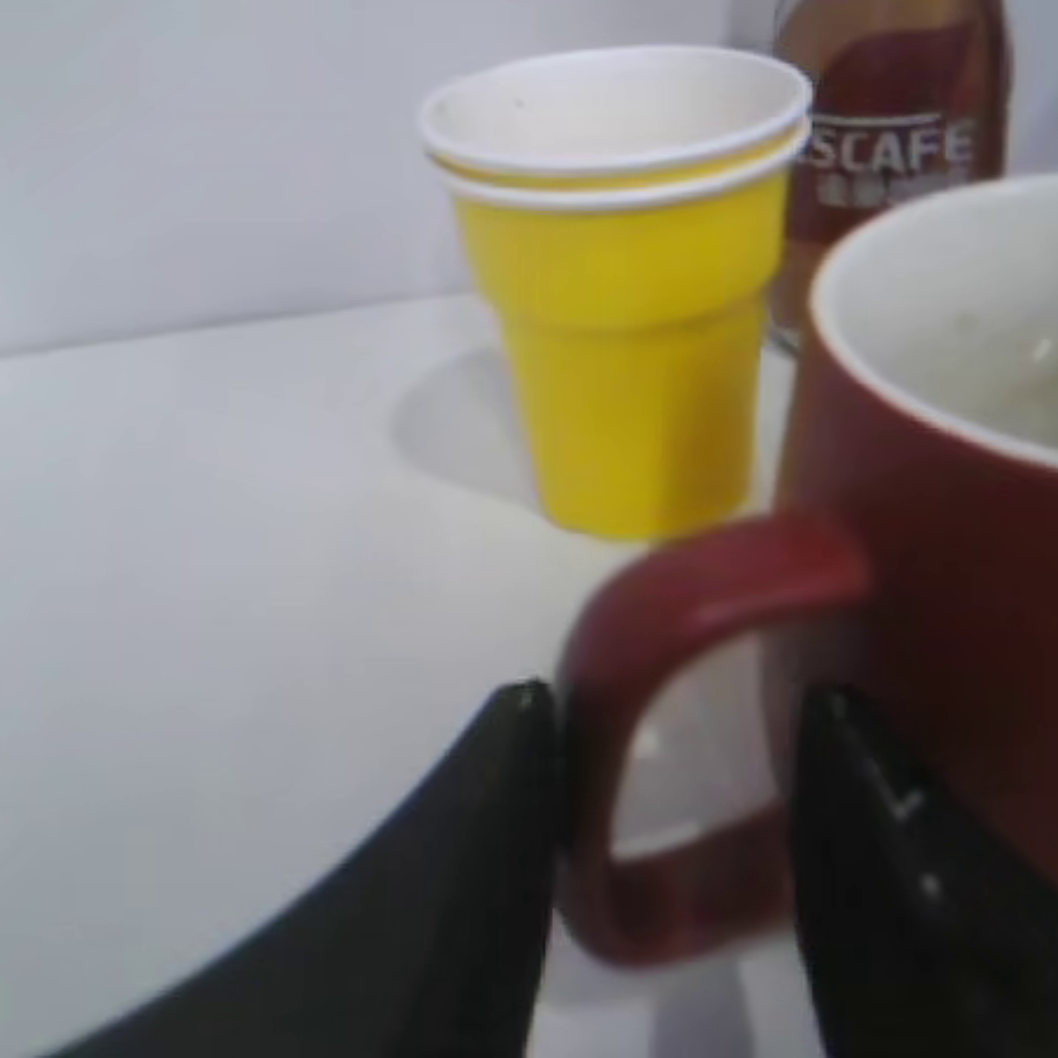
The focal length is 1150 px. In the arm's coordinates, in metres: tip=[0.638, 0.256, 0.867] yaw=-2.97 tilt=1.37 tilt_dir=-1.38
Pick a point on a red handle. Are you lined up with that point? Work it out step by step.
Red handle: at (677, 904)
Spot straight below the gripper: (674, 797)
Offset right in the picture ≈ 0.000 m
Offset up in the picture ≈ 0.006 m (as if seen from straight overhead; perspective puts the point's pixel below the landing spot)
Picture right, in the arm's axes = (cos(yaw), sin(yaw)) = (cos(-2.97), sin(-2.97)) = (-0.985, -0.171)
Picture up, in the arm's axes = (-sin(yaw), cos(yaw)) = (0.171, -0.985)
Move = offset right × picture right + offset up × picture up = 0.000 × (-0.985, -0.171) + 0.006 × (0.171, -0.985) = (0.001, -0.006) m
Target = tip + move = (0.638, 0.256) + (0.001, -0.006) = (0.639, 0.250) m
Length of the move = √(0.001² + (-0.006)²) = 0.006 m
Lined up (within 0.02 m)? 0.006 < 0.02, so yes
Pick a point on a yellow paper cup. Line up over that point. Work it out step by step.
Yellow paper cup: at (626, 291)
Spot straight below the gripper: (674, 797)
Offset right in the picture ≈ -0.007 m
Offset up in the picture ≈ 0.098 m
Picture right, in the arm's axes = (cos(yaw), sin(yaw)) = (cos(-2.97), sin(-2.97)) = (-0.985, -0.171)
Picture up, in the arm's axes = (-sin(yaw), cos(yaw)) = (0.171, -0.985)
Move = offset right × picture right + offset up × picture up = -0.007 × (-0.985, -0.171) + 0.098 × (0.171, -0.985) = (0.024, -0.095) m
Target = tip + move = (0.638, 0.256) + (0.024, -0.095) = (0.662, 0.161) m
Length of the move = √(0.024² + (-0.095)²) = 0.098 m
Lined up before moving (within 0.02 m)? 0.098 ≥ 0.02, so no
